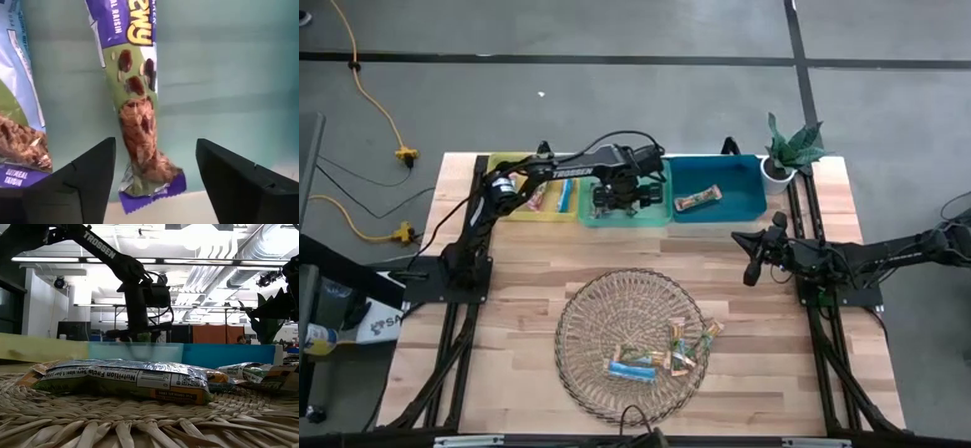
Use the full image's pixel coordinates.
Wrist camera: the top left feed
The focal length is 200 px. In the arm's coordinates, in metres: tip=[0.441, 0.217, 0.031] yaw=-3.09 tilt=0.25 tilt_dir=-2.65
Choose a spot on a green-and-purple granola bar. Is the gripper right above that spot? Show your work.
Green-and-purple granola bar: pixel (137, 118)
Spot straight below the gripper: (160, 148)
Gap right in the picture ≈ -0.013 m
Gap up in the picture ≈ 0.018 m
Picture right, in the arm's axes = (cos(yaw), sin(yaw)) = (cos(-3.09), sin(-3.09)) = (-0.999, -0.052)
Picture up, in the arm's axes = (-sin(yaw), cos(yaw)) = (0.052, -0.999)
Move = gap right × picture right + gap up × picture up = -0.013 × (-0.999, -0.052) + 0.018 × (0.052, -0.999) = (0.014, -0.017) m
New position = tip + move = (0.441, 0.217) + (0.014, -0.017) = (0.455, 0.200) m
Length of the move = √(0.014² + (-0.017)²) = 0.022 m
Lined up (within 0.02 m)? 0.022 ≥ 0.02, so no
